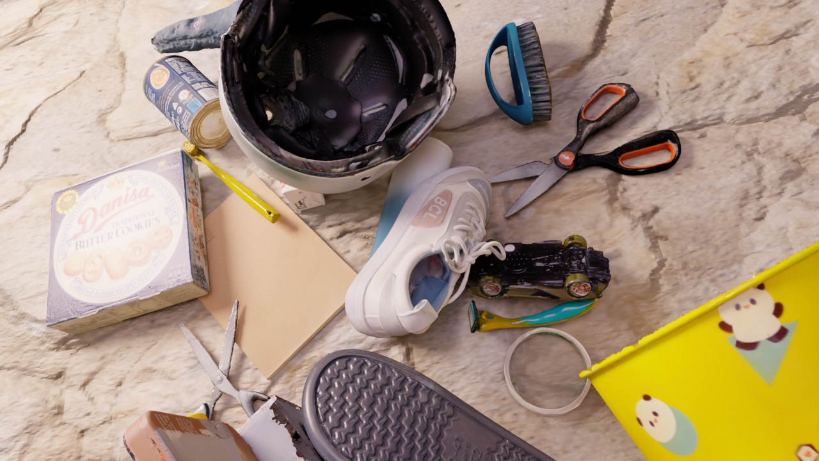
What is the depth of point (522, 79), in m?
0.69
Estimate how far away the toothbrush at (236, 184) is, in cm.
72.0
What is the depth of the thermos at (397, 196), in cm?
64.5
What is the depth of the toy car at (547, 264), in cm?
61.2
